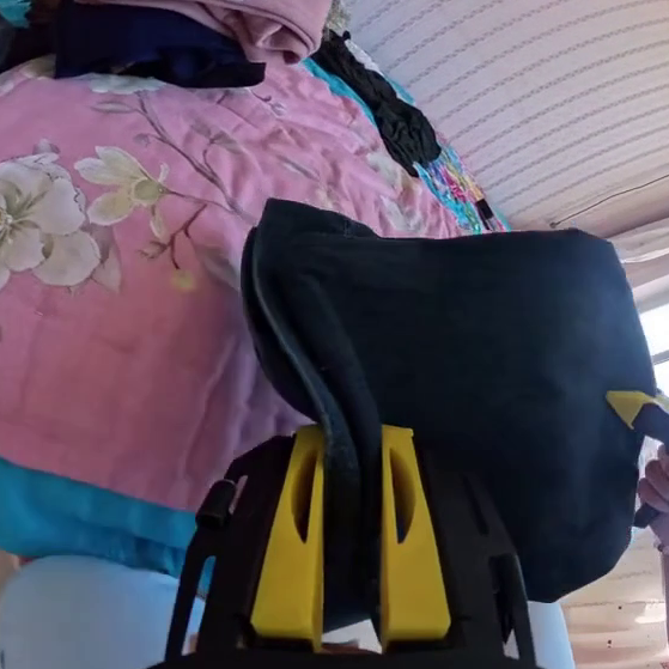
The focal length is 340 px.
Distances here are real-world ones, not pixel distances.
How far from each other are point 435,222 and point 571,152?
6.014 feet

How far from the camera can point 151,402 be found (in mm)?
198

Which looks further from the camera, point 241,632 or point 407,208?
point 407,208

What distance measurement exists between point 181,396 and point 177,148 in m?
0.235

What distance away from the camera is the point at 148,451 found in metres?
0.189

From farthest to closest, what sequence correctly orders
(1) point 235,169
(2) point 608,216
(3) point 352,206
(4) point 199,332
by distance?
(2) point 608,216 → (3) point 352,206 → (1) point 235,169 → (4) point 199,332

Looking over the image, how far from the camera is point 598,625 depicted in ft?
3.058

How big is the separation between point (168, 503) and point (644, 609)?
2.135 meters

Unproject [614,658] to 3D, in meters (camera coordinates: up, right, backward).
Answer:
(-1.450, 1.361, -0.709)

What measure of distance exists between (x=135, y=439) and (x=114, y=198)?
0.178 metres

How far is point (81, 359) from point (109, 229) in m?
0.097

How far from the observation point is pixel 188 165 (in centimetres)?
28.7

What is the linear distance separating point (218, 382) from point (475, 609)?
219 mm

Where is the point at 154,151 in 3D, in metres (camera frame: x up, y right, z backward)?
(0.172, -0.159, -0.266)

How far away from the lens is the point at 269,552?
0.215ft

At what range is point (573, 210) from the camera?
77.71 inches

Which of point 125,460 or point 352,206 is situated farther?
point 352,206

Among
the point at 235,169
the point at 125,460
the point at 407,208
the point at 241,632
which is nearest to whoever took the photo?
the point at 241,632

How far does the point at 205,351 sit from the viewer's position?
0.235 metres

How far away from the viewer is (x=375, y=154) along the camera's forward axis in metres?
0.673

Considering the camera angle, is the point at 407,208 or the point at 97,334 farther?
the point at 407,208

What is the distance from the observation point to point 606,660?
2.412ft

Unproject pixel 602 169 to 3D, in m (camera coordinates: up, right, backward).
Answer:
(1.229, 1.686, -1.707)
